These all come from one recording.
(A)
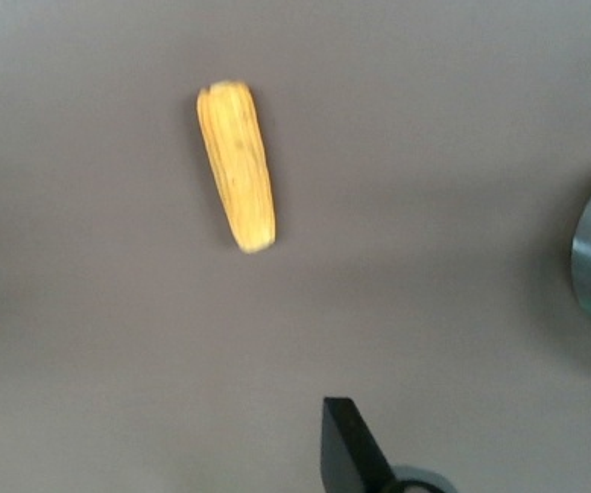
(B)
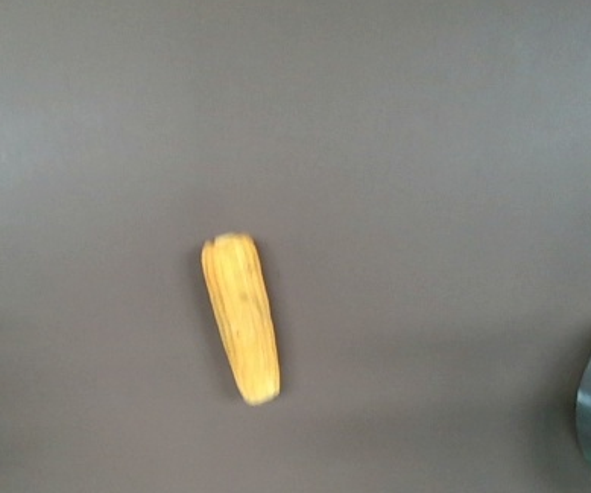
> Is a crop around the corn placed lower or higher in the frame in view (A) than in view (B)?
higher
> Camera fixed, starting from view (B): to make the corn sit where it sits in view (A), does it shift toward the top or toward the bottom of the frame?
toward the top
